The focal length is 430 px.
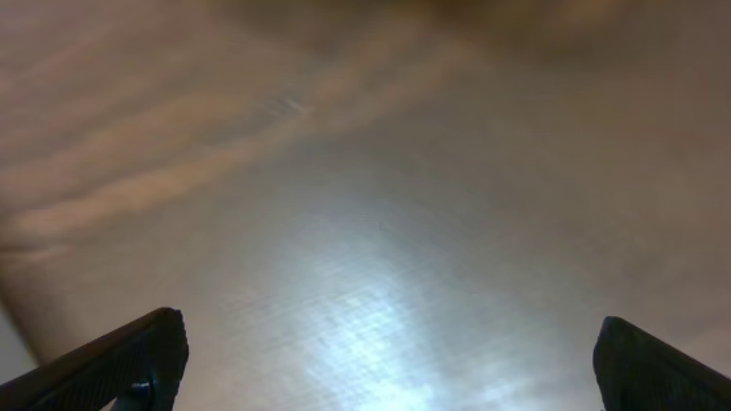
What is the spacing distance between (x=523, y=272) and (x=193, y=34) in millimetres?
187

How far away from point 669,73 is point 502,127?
7.3cm

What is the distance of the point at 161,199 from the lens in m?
0.213

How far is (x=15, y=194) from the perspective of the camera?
0.221m

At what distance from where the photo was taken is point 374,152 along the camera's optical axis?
0.195 m

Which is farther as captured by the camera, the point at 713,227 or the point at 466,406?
the point at 466,406

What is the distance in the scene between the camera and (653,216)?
7.39 inches

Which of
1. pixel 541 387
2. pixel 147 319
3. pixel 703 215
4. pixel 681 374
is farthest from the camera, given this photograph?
pixel 541 387

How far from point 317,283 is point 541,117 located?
13.1 cm

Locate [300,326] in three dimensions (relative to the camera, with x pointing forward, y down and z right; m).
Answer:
(0.221, 0.061, -0.033)

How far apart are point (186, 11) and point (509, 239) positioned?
0.179 meters

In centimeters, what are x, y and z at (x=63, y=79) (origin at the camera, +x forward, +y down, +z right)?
(20.3, -5.9, -14.1)

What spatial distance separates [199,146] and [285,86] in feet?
0.167

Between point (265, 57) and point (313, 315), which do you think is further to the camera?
point (313, 315)

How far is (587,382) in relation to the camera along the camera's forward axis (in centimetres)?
21.1

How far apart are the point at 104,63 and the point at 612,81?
22.7cm

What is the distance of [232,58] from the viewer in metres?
0.192

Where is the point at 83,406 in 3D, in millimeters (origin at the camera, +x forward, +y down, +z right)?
(70, 32, -44)

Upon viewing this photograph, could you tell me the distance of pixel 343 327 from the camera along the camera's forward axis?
0.718 ft

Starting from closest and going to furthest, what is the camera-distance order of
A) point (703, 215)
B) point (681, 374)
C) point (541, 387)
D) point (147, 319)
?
point (681, 374) → point (147, 319) → point (703, 215) → point (541, 387)

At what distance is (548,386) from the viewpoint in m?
0.215

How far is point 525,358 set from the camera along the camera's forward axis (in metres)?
0.212

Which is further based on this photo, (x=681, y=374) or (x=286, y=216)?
(x=286, y=216)
